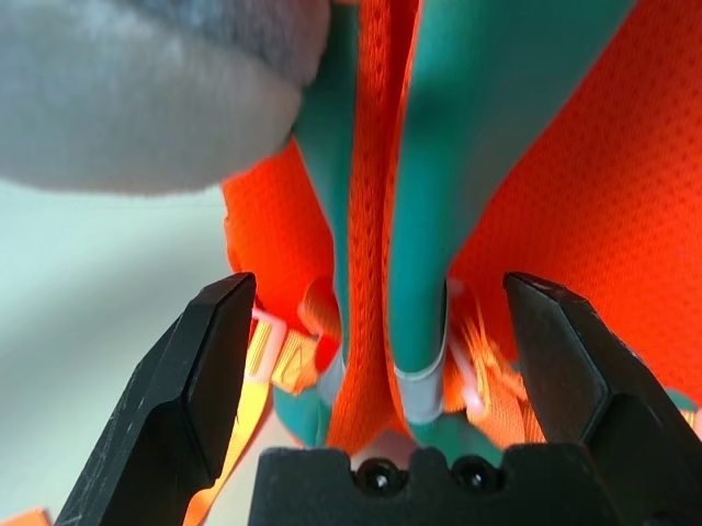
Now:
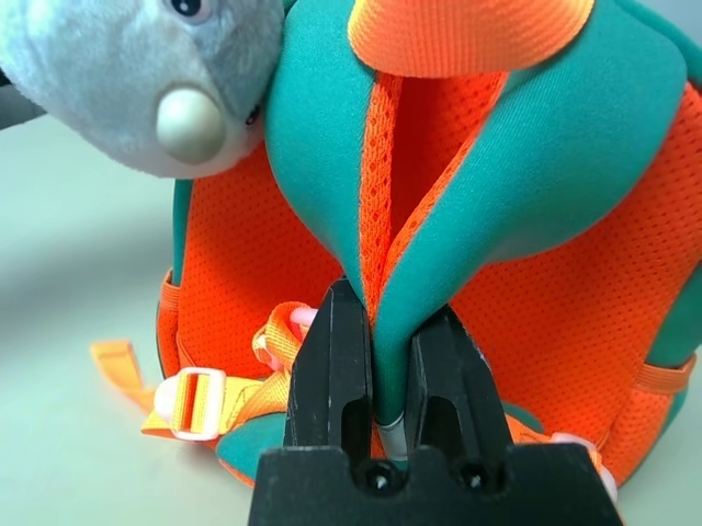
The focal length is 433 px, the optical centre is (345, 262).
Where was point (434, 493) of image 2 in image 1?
on the gripper
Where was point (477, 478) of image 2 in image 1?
on the gripper
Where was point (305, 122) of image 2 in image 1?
out of view
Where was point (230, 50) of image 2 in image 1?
out of view
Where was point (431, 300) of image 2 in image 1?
moved
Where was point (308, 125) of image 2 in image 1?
out of view
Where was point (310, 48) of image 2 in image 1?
out of view
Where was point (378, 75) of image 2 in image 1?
out of view
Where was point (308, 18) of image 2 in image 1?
out of view
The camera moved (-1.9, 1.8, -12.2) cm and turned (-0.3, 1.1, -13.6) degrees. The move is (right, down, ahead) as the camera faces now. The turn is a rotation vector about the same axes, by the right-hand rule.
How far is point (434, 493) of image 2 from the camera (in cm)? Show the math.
Match in image 1: it moves with the camera, so can't triangulate
Depth ≈ 6.2 cm
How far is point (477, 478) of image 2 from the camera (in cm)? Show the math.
Match in image 1: it moves with the camera, so can't triangulate
Depth ≈ 6.8 cm
